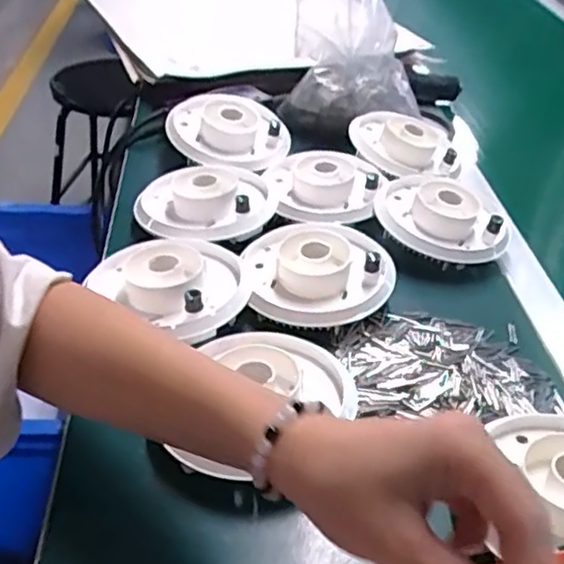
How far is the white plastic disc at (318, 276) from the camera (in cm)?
49.2
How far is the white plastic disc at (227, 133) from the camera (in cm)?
63.5
